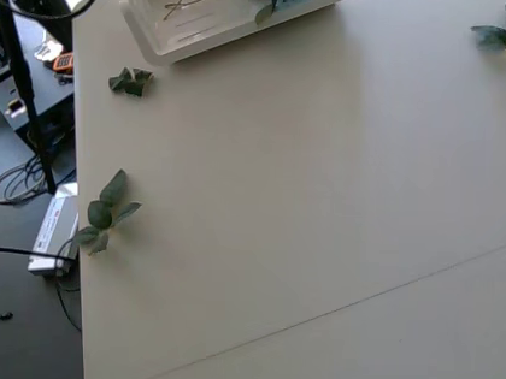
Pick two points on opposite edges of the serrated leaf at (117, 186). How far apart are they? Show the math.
Actual size ≈ 4.5 cm
Opposite edges: (104, 202), (125, 177)
Size in pixels = sqrt((125 - 104)^2 + (202 - 177)^2) = 33 px
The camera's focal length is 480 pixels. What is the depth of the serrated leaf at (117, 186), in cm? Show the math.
Distance = focal length * actual size / size in pixels = 480 * 4.5 / 33 = 65.5 cm
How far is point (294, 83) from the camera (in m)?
0.691
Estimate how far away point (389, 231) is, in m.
0.514
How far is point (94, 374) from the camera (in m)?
0.499
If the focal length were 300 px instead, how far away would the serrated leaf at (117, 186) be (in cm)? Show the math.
Distance = focal length * actual size / size in pixels = 300 * 4.5 / 33 = 40.9 cm
